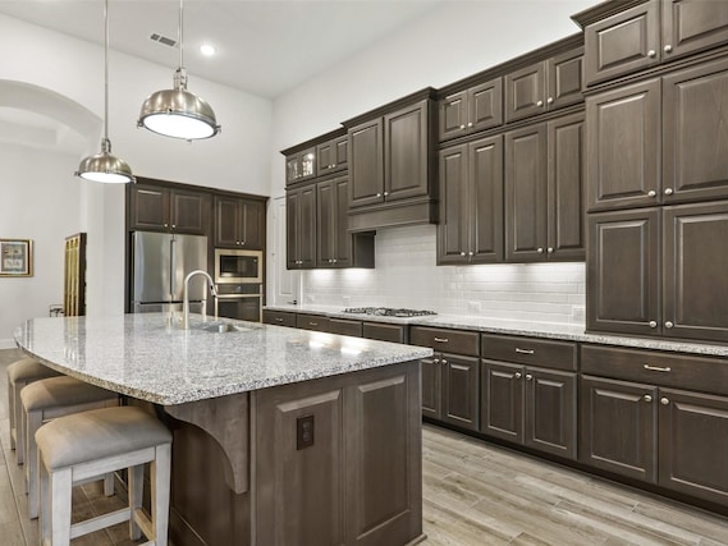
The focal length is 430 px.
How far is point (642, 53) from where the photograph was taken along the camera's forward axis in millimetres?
2575

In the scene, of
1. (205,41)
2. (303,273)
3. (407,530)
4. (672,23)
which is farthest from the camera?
(303,273)

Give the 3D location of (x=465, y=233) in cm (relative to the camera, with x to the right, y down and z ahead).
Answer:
(86, -34, 371)

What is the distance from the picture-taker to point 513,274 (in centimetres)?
369

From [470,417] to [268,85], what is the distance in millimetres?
5186

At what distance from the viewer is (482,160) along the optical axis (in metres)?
3.57

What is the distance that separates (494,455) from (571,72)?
2771 mm

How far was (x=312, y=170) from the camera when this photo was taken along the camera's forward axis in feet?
17.4

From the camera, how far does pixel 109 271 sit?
5006 mm

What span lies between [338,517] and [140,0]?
4.84 m

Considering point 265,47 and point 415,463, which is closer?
point 415,463

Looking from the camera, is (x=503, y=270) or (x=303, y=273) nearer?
(x=503, y=270)

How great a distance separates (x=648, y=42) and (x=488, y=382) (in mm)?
2380

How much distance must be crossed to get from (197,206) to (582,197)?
465cm

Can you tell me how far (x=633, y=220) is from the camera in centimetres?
262

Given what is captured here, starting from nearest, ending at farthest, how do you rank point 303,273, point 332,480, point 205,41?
1. point 332,480
2. point 205,41
3. point 303,273

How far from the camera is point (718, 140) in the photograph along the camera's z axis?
91.6 inches

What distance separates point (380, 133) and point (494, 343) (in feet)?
7.69

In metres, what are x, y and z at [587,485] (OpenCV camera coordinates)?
(1.37, 1.30, 2.67)

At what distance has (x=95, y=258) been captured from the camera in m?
5.14

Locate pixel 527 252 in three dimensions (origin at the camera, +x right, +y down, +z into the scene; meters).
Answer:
(1.24, -0.15, 3.29)

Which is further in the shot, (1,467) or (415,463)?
(1,467)

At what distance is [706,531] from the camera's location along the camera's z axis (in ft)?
7.25
